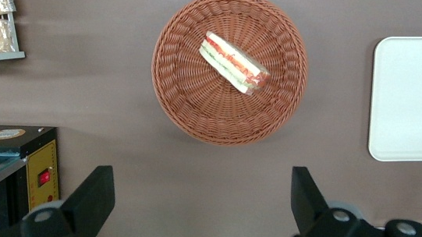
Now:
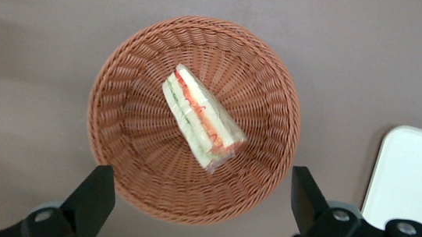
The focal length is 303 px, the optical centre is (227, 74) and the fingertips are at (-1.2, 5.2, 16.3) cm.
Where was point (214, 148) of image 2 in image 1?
[248, 78]
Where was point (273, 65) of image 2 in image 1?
[276, 14]
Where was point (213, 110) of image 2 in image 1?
[240, 54]
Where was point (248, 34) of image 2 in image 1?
out of view
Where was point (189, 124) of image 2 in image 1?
[226, 69]
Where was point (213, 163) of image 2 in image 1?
[250, 89]
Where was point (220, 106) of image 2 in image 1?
[245, 54]
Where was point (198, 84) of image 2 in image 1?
[225, 41]
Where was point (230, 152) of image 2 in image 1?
[260, 80]
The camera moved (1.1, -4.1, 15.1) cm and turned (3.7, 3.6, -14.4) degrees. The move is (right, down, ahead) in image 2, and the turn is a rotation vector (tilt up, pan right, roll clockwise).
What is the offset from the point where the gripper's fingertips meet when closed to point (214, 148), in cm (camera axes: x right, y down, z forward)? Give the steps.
In image 1: (248, 78)
Lens distortion: small
Without the rotation = (248, 78) rotated by (-3.7, -3.6, 14.4) degrees = (225, 100)
Parallax in y = 100 - 148 = -48 px
Pixels from centre = 100 - 74 = 26 px
Depth = (focal length * move down - pixels from centre * move ahead) / parallax = (303 * (-4.1) - 26 * 15.1) / (-48) = (-1242.3 - 392.6) / (-48) = -1634.9 / (-48) = 34.1 cm
Right of the camera = (x - centre x) * depth / focal length = (214 - 227) * 34.1 / 303 = -1.5 cm
Down from the camera = (y - centre y) * depth / focal length = (148 - 74) * 34.1 / 303 = 8.3 cm
From the fingertips = (right, down, depth) - fingertips = (-1.5, 8.3, 34.1) - (-1.2, 5.2, 16.3) = (-0.3, 3.1, 17.8) cm
Between the fingers? no
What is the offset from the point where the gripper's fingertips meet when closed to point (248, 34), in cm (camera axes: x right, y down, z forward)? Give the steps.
In image 1: out of view, so can't triangulate
Depth ~ 40.8 cm
Right of the camera = (x - centre x) * depth / focal length = (248 - 227) * 40.8 / 303 = 2.8 cm
Down from the camera = (y - centre y) * depth / focal length = (34 - 74) * 40.8 / 303 = -5.4 cm
From the fingertips = (right, down, depth) - fingertips = (2.8, -5.4, 40.8) - (-1.2, 5.2, 16.3) = (4.0, -10.6, 24.5) cm
Between the fingers? no
